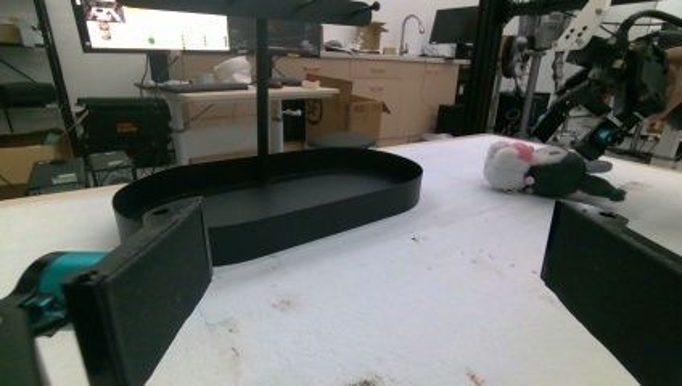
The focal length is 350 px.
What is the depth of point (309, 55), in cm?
200.4
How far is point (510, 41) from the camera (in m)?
3.404
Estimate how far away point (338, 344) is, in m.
0.175
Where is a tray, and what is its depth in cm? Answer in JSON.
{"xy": [266, 200], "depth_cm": 35.1}
